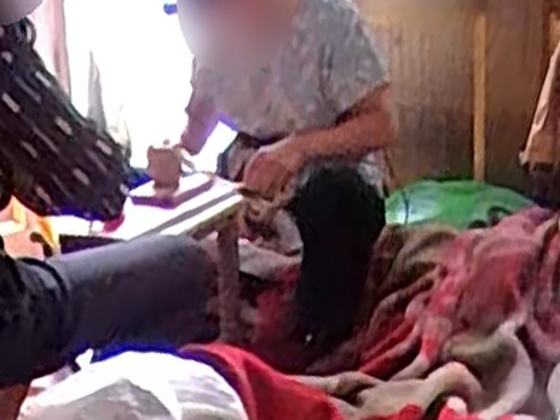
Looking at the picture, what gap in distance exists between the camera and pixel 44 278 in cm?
114.3

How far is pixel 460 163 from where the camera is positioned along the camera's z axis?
2.183 meters

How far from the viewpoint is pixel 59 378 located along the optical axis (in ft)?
3.619

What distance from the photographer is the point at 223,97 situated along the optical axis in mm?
1917

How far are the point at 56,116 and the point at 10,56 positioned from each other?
2.58 inches

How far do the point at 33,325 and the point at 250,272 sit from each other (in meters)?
0.670

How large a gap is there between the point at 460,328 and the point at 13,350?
0.758 m

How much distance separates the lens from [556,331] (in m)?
1.525

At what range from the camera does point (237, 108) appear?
6.125 ft

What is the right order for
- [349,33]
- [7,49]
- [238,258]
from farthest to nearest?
1. [238,258]
2. [349,33]
3. [7,49]

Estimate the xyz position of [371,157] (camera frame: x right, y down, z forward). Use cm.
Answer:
(16.9, -9.8, 189.2)

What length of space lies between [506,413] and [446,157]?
87.5cm

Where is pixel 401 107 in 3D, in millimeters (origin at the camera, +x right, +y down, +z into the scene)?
(241, -204, 2024)

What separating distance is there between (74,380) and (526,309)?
2.506 ft

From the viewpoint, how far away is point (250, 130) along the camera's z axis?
1835 millimetres

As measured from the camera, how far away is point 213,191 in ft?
5.307

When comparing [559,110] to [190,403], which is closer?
[190,403]

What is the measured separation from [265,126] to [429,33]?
34.3cm

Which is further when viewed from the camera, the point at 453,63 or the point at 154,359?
the point at 453,63

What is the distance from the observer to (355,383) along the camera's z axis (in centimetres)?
145.7

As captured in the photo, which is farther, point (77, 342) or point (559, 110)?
point (559, 110)

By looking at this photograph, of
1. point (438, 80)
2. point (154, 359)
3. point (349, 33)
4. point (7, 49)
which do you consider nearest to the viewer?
point (7, 49)

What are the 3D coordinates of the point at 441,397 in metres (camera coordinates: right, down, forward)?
(0.216, 0.253, 1.363)
